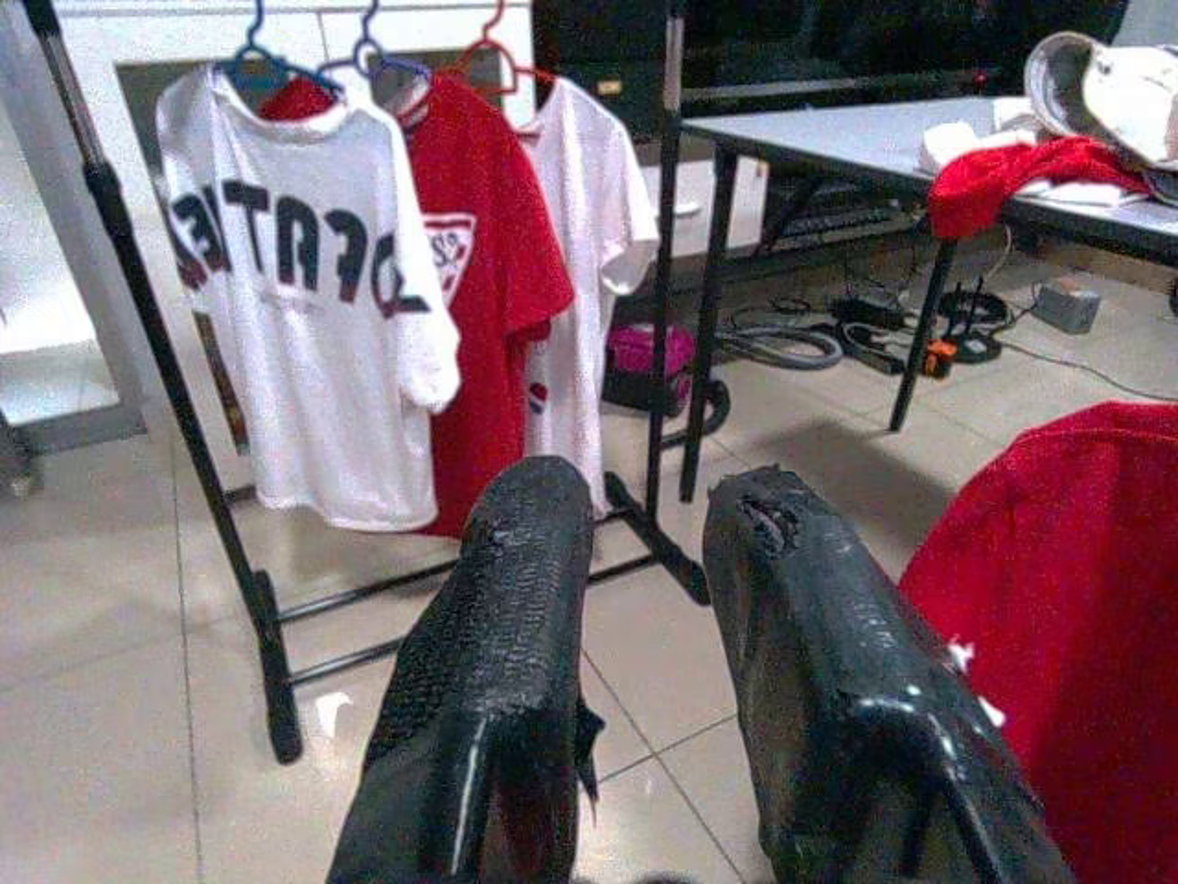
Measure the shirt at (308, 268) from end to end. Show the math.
Actual size: about 50.3 cm
Opposite edges: (267, 121), (382, 529)
Apparent size = sqrt((382 - 267)^2 + (529 - 121)^2) = 424 px
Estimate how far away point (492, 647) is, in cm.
6.2
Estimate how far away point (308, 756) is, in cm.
97.6
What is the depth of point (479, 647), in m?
0.062
